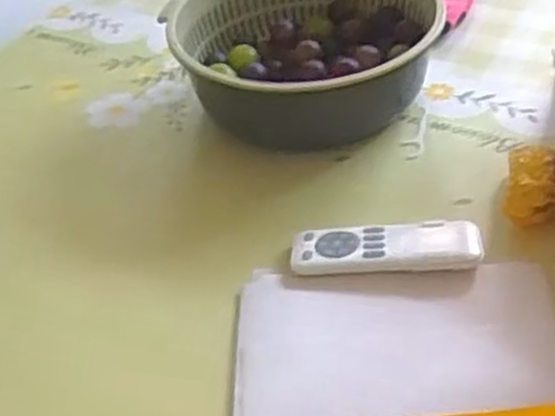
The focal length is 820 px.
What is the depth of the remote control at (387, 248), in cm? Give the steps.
Edges: (290, 254), (483, 243)
True size across the line of sight ≈ 13.1 cm
Apparent size = √((483 − 290)² + (254 − 243)²) = 193 px
Depth = focal length × true size / apparent size = 820 × 13.1 / 193 = 55.7 cm
